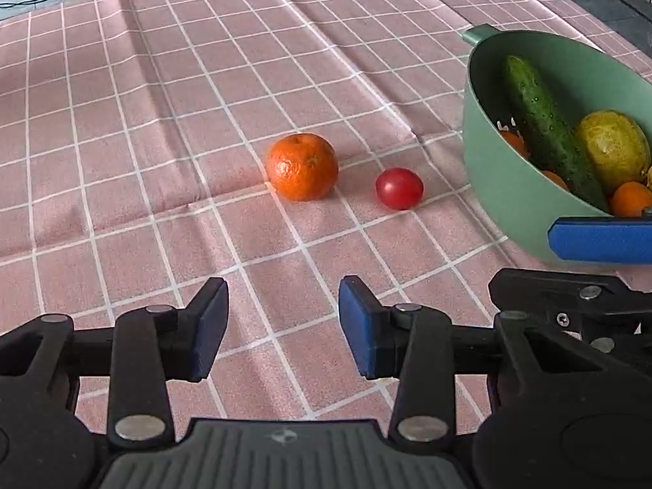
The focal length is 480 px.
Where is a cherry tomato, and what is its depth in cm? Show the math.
Pixel: (400, 189)
Endpoints: (375, 189), (424, 189)
Size in the image = 424 - 375 = 49 px
Actual size ≈ 3.0 cm
Depth = focal length · actual size / size in the image = 480 · 3.0 / 49 = 29.4 cm
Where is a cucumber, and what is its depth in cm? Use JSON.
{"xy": [554, 148], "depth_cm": 28.5}
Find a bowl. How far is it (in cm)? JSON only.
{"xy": [587, 81], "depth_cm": 32.6}
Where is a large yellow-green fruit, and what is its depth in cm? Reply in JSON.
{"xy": [615, 142], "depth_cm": 27.7}
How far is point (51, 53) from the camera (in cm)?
40.4
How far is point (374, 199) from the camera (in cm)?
30.2
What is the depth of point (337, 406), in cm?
21.1
